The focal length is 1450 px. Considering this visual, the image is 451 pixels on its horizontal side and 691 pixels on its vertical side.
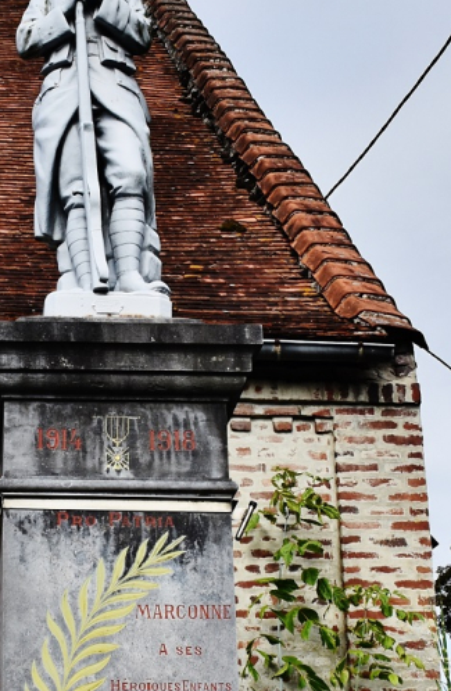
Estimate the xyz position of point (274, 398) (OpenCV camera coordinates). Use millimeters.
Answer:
(328, 363, 9854)

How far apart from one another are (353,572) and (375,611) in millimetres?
296

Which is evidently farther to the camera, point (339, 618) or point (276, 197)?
point (276, 197)

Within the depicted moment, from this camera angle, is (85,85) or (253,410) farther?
(253,410)

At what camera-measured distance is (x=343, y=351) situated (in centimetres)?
967

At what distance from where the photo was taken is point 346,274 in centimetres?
1041

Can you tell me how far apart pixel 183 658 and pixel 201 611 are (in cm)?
16

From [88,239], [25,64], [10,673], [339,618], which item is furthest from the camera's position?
[25,64]

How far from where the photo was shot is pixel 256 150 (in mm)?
12115

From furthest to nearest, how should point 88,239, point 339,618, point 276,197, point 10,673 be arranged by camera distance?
point 276,197
point 339,618
point 88,239
point 10,673

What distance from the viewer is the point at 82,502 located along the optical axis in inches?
182

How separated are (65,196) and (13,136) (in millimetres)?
6831

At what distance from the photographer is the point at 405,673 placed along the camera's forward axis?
9225mm

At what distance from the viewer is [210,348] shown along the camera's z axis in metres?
4.84

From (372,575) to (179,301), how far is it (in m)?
2.24

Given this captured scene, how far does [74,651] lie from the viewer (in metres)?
4.42

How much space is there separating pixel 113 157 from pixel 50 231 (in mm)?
402

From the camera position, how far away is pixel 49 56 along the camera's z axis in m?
5.92

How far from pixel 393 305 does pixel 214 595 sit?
5862mm

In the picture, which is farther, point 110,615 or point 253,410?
point 253,410

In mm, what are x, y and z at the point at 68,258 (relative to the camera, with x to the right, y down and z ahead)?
(-598, -330, 5558)

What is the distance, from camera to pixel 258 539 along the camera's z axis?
9480 millimetres

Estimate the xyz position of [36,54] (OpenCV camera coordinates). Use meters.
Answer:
(-0.76, -1.16, 5.89)
